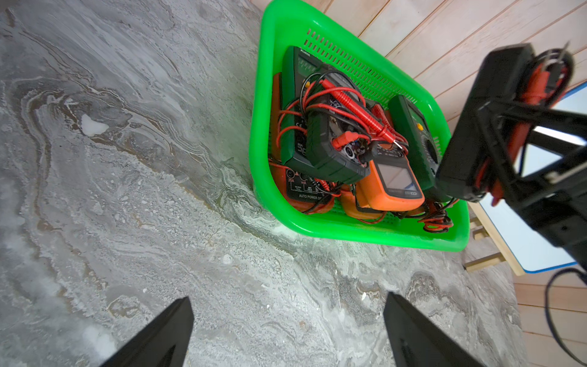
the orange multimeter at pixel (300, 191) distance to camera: 25.0 centimetres
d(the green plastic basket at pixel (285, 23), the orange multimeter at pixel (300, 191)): 18.5 centimetres
